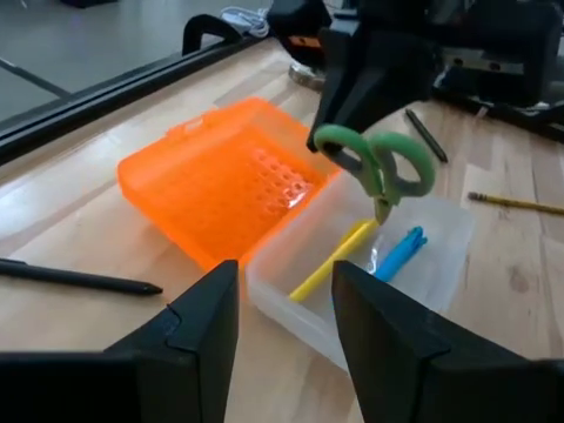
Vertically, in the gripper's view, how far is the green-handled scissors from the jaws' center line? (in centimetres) 0.4 cm up.
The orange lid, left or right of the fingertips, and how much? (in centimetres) 5.4 cm left.
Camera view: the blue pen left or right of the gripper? Right.
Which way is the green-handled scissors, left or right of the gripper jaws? Right.
